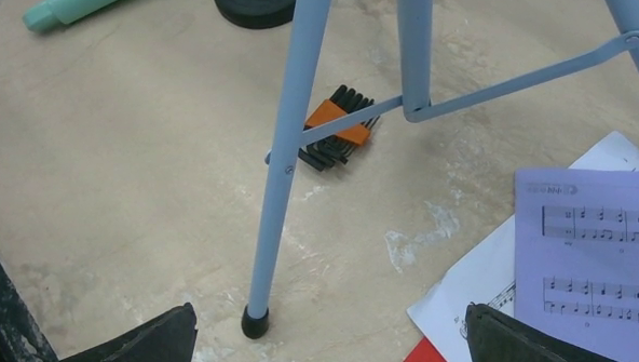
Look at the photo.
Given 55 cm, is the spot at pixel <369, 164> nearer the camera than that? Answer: yes
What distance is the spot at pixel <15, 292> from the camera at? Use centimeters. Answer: The camera is 39.5 cm from the spot at pixel <15, 292>.
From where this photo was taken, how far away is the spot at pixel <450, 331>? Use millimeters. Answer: Close to 309 mm.
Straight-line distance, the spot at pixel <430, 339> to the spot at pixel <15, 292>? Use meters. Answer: approx 0.340 m
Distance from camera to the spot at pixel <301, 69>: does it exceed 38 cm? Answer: no
